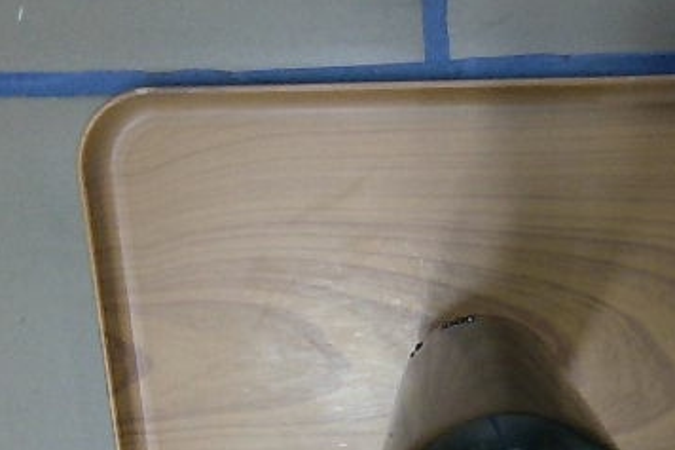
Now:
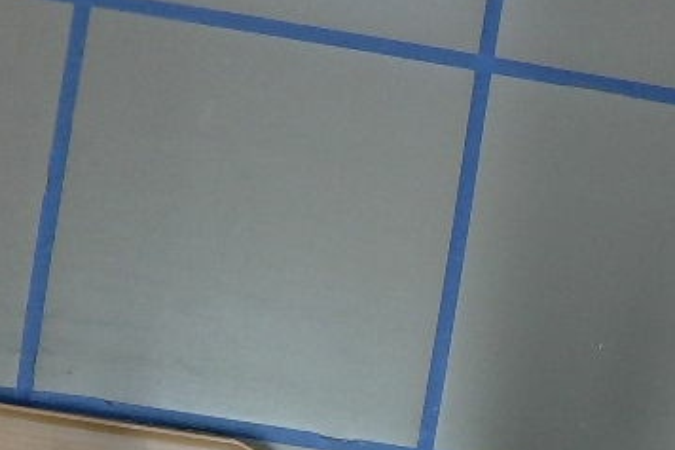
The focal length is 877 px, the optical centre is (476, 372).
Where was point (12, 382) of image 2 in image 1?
[419, 53]
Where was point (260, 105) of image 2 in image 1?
out of view
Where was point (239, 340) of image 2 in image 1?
out of view
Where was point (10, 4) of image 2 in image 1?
out of view
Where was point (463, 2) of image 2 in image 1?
out of view
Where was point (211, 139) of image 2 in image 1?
out of view
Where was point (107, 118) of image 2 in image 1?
out of view
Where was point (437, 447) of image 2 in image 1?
out of view
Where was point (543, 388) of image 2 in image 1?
out of view
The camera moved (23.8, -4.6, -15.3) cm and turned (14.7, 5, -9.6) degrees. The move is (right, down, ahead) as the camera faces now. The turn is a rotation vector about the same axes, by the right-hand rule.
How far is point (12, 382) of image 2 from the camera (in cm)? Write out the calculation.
Same point in image 1: (419, 53)
Lens distortion: small
Without the rotation = (419, 53) rotated by (-14.7, -5, 9.6) degrees = (380, 278)
Disparity in x = 380 − 12 = 368 px
Pixels from centre = 380 − 476 = -96 px
Depth = (focal length × move right − pixels from centre × move ahead) / disparity = (877 × 23.8 − (-96) × (-15.3)) / 368 = (20872.6 − 1468.8) / 368 = 19403.8 / 368 = 52.7 cm
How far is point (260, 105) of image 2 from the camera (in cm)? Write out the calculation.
Same point in image 1: out of view, so can't triangulate
Estimated depth ≈ 52.8 cm
